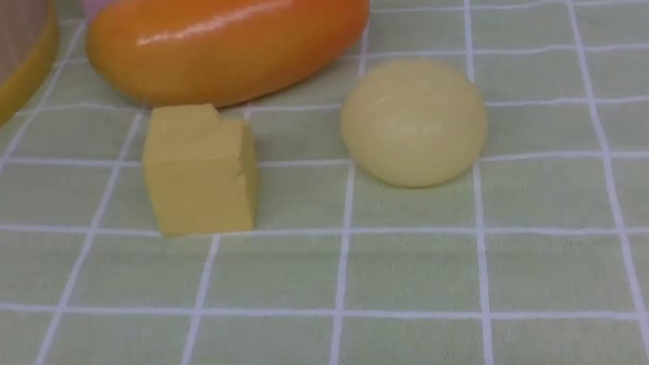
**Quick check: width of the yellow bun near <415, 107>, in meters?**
0.054 m

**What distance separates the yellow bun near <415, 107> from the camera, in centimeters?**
32.2 cm

